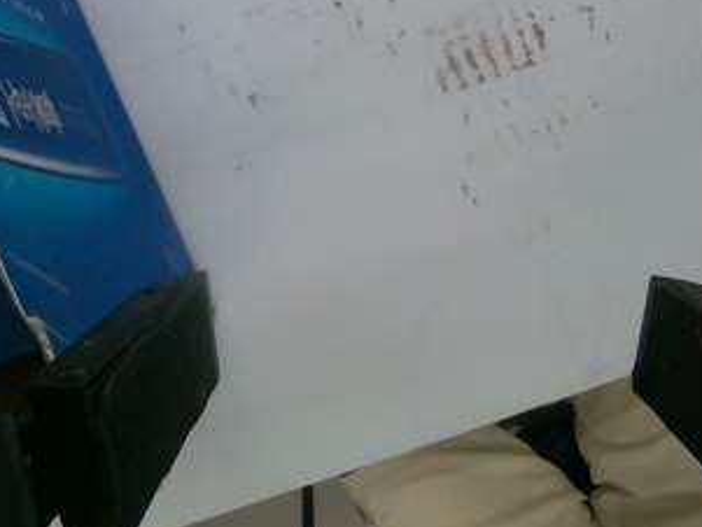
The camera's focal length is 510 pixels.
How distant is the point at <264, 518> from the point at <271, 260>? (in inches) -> The distance is about 31.1 inches.
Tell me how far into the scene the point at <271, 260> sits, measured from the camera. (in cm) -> 32.3 centimeters or so.
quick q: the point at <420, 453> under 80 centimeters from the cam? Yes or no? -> Yes.
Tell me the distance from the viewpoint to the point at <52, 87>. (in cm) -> About 22.6 centimeters.
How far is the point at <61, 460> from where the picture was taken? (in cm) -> 6.5 centimeters.
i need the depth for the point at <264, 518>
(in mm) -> I'd say 943 millimeters.
